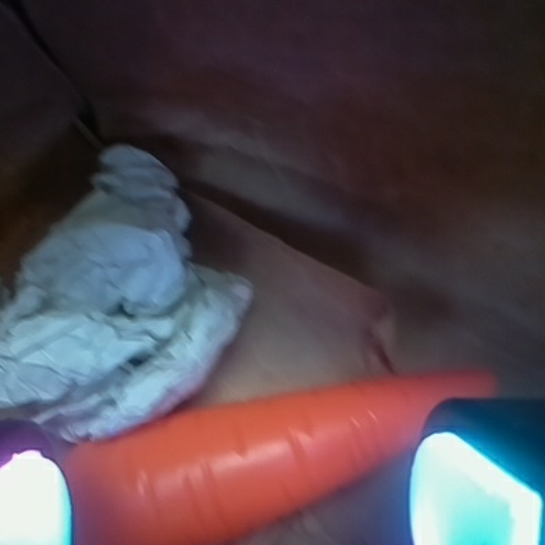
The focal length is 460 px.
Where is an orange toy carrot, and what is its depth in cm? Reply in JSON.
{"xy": [171, 490], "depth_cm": 8.9}
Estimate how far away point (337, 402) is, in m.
0.097
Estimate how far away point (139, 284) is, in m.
0.096
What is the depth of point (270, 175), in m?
0.127
